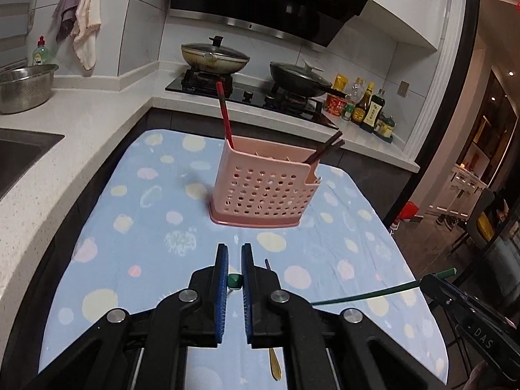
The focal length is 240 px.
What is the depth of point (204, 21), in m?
1.06
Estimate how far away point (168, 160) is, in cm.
53.7
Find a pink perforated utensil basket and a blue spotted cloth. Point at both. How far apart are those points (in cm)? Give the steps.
Pink perforated utensil basket: pixel (264, 186), depth ~ 38.3 cm
Blue spotted cloth: pixel (149, 231), depth ~ 35.5 cm
Offset across the image ~ 19.8 cm
Depth offset = 38.3 - 35.5 = 2.8 cm
Straight-line distance = sqrt(offset across the image**2 + depth offset**2) = sqrt(19.8**2 + 2.8**2) = 20.0 cm
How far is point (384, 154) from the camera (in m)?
0.92
